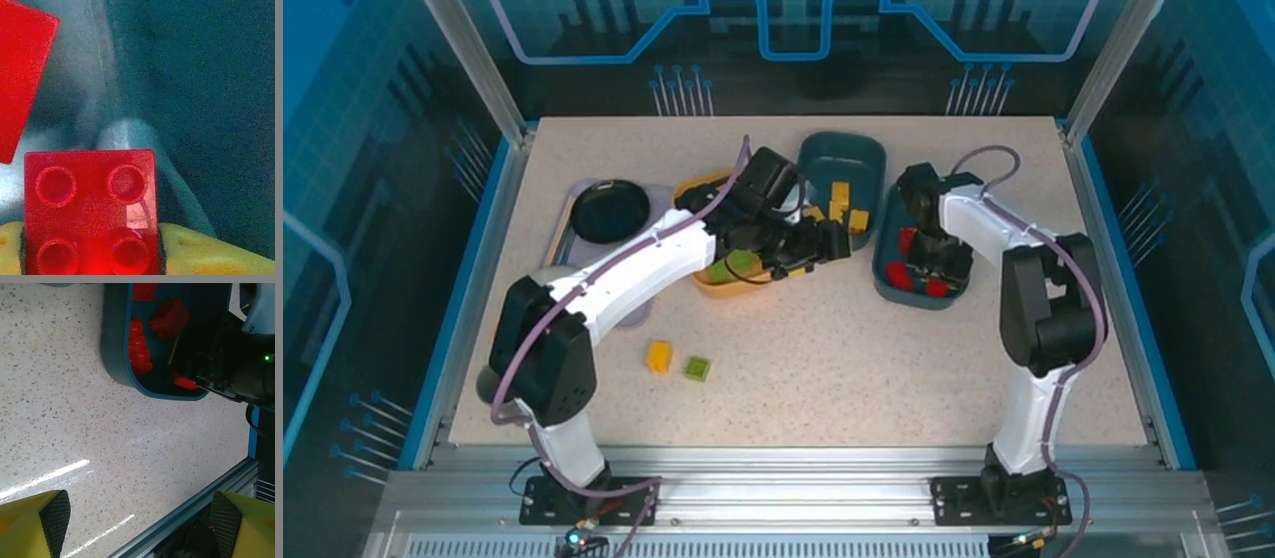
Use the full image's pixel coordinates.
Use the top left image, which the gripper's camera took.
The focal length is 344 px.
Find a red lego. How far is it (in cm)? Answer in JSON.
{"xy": [90, 227], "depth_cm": 7.5}
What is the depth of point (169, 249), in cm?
7.4
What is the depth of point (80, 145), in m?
0.122
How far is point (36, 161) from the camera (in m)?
0.076
